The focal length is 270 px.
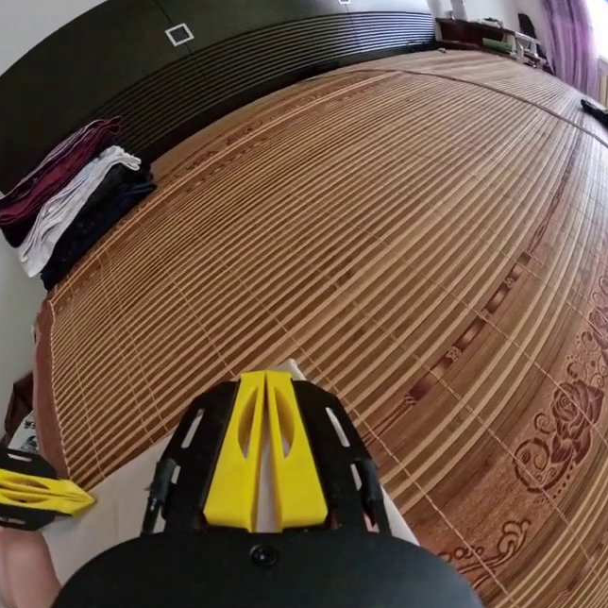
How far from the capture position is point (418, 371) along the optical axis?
336 mm

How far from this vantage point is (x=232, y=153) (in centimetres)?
84.3

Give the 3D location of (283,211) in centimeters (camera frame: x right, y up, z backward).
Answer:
(-4.1, 20.8, -58.2)

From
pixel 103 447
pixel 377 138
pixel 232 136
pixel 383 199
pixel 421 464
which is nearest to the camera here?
pixel 421 464

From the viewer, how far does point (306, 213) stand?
559 mm

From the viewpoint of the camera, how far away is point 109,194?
79.0 cm

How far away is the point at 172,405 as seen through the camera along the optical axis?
0.382 metres

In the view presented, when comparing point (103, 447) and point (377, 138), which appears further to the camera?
point (377, 138)

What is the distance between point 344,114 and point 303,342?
85.5 cm

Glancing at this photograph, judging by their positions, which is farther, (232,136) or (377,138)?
(232,136)

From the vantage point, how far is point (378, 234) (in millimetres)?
482

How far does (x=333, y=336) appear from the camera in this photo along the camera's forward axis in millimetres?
393

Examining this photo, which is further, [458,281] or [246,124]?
[246,124]

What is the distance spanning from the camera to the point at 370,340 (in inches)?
14.84

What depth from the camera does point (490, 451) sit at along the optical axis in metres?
0.252

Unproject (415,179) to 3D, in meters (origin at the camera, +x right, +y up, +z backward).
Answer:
(0.251, 0.278, -0.545)

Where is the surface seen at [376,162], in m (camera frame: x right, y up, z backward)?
(0.184, 0.350, -0.614)

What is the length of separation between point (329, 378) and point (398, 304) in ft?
0.506

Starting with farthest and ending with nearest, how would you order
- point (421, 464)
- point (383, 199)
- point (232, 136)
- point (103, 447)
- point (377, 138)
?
point (232, 136)
point (377, 138)
point (383, 199)
point (103, 447)
point (421, 464)

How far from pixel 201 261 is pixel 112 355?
288 millimetres

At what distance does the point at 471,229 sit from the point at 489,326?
197 mm

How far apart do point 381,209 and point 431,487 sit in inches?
18.75

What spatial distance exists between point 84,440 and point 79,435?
0.025m
